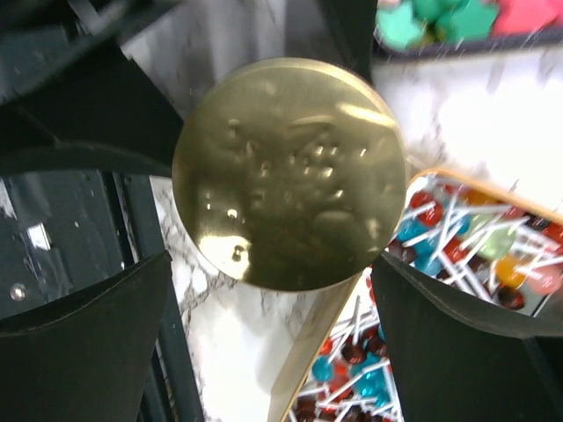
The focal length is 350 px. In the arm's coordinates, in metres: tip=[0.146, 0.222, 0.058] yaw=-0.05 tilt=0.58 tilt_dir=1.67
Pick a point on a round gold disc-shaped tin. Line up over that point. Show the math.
Round gold disc-shaped tin: at (290, 179)
Where the gripper would land: (269, 258)
Gap right in the picture ~ 0.011 m
Gap up in the picture ~ 0.039 m
Picture right, in the arm's axes = (cos(yaw), sin(yaw)) = (cos(-0.05), sin(-0.05)) = (0.999, -0.050)
Picture up, in the arm's axes = (-sin(yaw), cos(yaw)) = (0.050, 0.999)
Move = gap right * picture right + gap up * picture up = 0.011 * (0.999, -0.050) + 0.039 * (0.050, 0.999) = (0.013, 0.038) m
Target = tip + move = (0.146, 0.222) + (0.013, 0.038) = (0.159, 0.260) m
Distance to move = sqrt(0.013**2 + 0.038**2) = 0.040 m
Lined up to begin with (within 0.02 m)? 0.040 >= 0.02, so no
